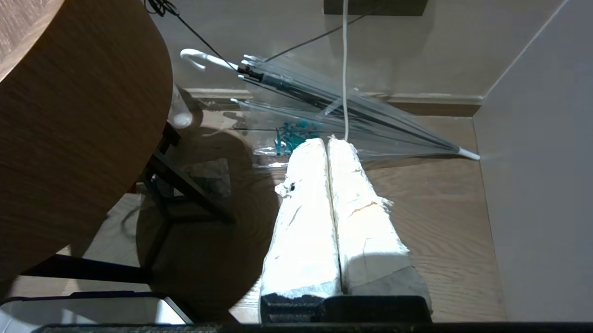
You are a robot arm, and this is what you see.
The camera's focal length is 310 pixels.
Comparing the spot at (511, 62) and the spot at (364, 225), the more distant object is the spot at (511, 62).
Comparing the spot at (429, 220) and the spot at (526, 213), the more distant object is the spot at (429, 220).
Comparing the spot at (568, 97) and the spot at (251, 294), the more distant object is the spot at (251, 294).
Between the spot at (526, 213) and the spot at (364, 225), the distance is 667 mm.
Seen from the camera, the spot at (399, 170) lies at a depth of 776 mm.
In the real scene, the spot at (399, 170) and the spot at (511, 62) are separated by 331 mm, point to point.
